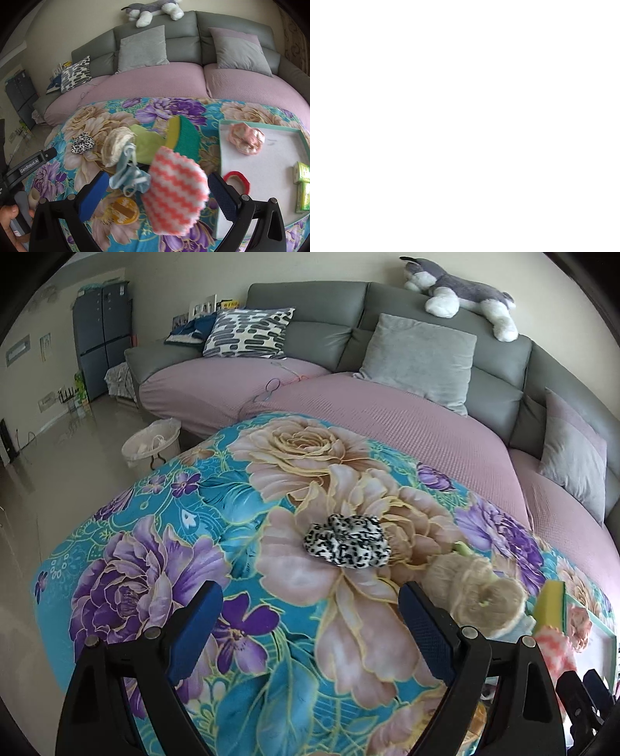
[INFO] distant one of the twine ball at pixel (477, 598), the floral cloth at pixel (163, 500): The floral cloth
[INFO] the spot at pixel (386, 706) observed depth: 146 mm
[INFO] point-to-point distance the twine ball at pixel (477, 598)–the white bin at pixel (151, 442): 984 mm
